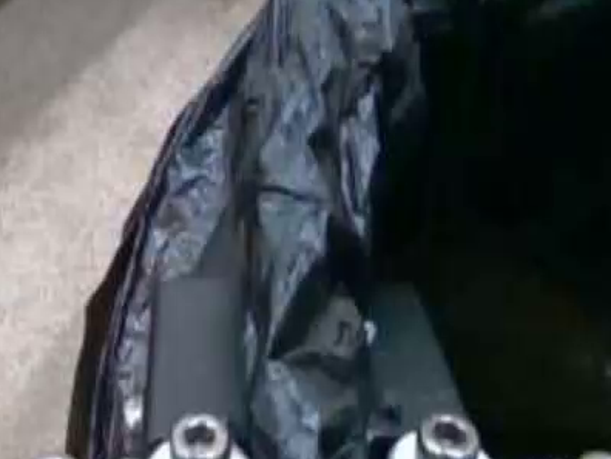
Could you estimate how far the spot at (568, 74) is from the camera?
181 millimetres

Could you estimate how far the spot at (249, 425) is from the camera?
98 millimetres

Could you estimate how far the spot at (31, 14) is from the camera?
900 millimetres

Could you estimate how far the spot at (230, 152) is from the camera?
133 millimetres

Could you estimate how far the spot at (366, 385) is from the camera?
103 millimetres

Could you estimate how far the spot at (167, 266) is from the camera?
125 millimetres

